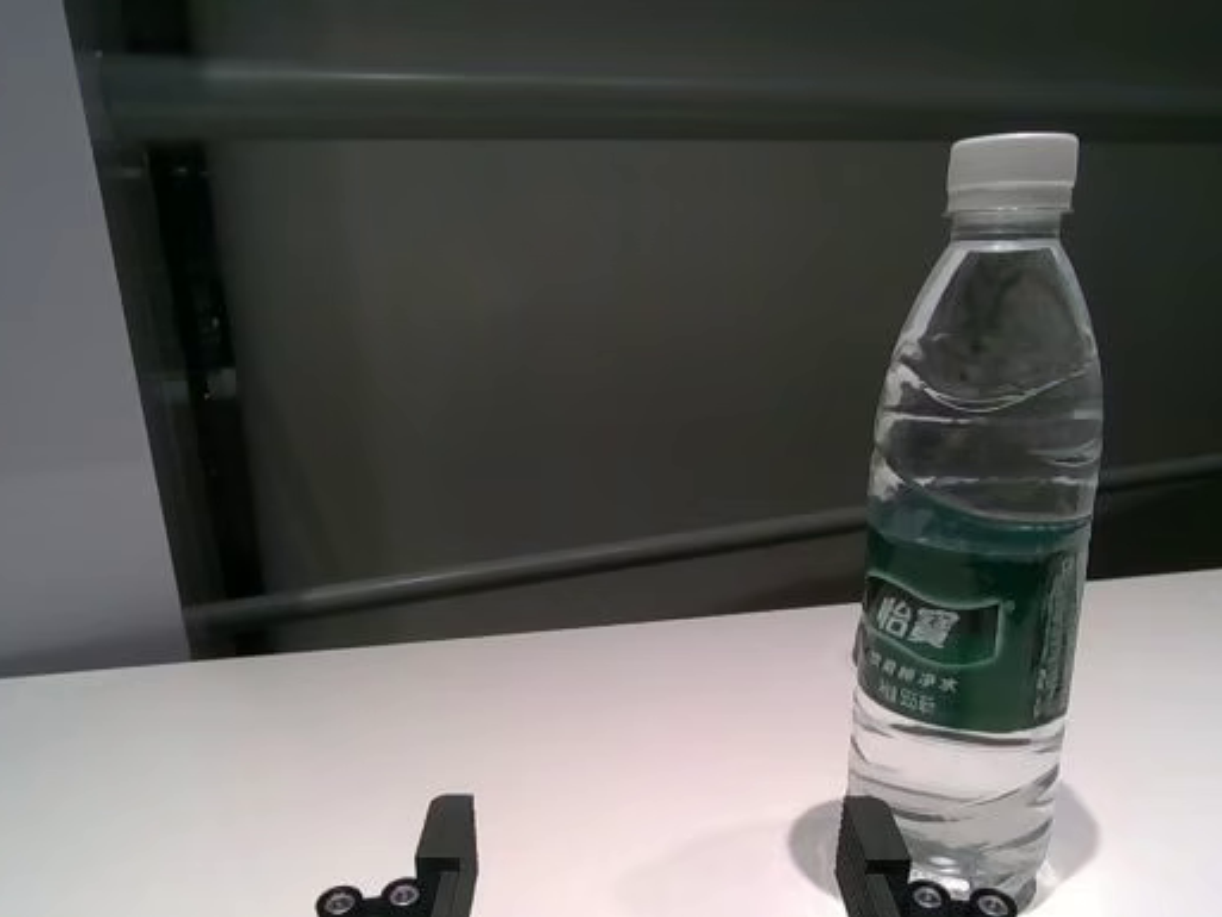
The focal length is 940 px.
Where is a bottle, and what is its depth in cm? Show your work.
Location: (989, 418)
Edges: (869, 496), (1088, 525)
Apparent size = √((1088 - 869)² + (525 - 496)²) = 221 px
Actual size ≈ 5.6 cm
Depth = focal length · actual size / apparent size = 940 · 5.6 / 221 = 23.8 cm
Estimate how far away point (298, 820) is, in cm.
34.2
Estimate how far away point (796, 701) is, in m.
0.424
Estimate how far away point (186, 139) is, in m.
0.586
